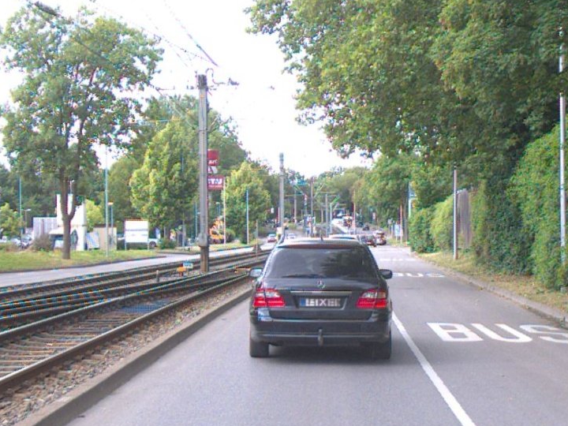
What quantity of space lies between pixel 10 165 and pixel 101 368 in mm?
60624

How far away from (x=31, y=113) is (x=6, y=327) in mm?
54394

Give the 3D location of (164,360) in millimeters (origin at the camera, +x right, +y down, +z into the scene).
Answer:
(-1444, 1697, 15483)

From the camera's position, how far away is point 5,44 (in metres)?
74.6

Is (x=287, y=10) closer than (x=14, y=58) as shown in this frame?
Yes

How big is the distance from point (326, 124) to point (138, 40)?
121ft

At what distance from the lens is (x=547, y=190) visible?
104 ft

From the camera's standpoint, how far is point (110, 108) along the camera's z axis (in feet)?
241

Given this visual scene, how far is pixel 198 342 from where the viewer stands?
59.0 feet

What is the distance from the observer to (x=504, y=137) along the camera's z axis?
41.5 meters

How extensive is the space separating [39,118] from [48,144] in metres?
4.16

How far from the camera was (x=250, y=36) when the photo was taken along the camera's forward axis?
43347 mm

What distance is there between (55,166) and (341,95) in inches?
1460

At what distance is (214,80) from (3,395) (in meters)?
40.3

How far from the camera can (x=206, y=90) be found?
51792 millimetres

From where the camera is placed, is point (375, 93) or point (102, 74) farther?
point (102, 74)

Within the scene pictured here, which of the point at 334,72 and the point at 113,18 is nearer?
the point at 334,72

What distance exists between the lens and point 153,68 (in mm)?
74800

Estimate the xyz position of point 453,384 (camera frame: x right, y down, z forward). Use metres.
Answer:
(1.75, 1.69, 13.12)

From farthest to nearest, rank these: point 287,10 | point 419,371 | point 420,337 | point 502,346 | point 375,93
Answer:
point 287,10 > point 375,93 > point 420,337 > point 502,346 > point 419,371

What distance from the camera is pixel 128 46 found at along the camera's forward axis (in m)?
74.7

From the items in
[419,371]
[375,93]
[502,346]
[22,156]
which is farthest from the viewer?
[22,156]

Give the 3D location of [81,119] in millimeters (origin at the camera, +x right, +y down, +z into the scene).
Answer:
(-11747, -5172, 74430)
